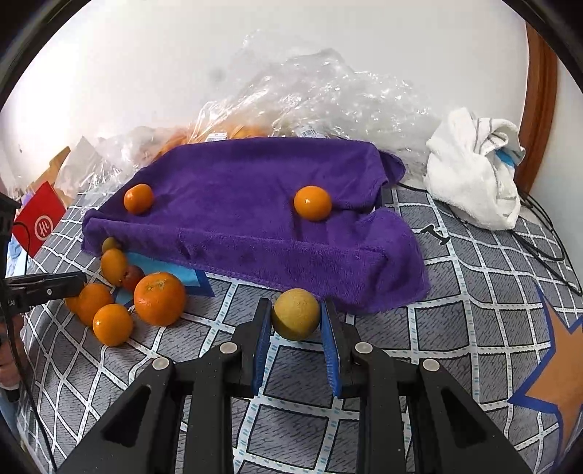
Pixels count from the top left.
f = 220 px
Measured from the camera, the surface at [152, 150] is 0.338 m away.
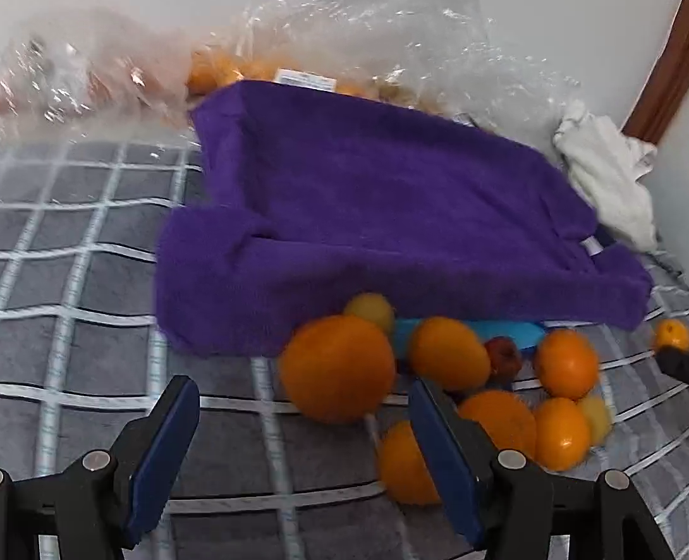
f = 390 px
Measured from the camera, the surface at [341, 100] is 0.309 m away.
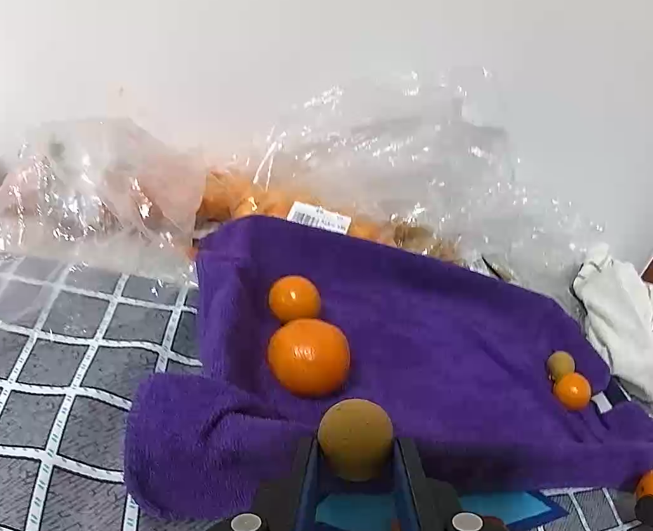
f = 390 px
Measured from the camera, the surface at [348, 241] is 0.326 m away.
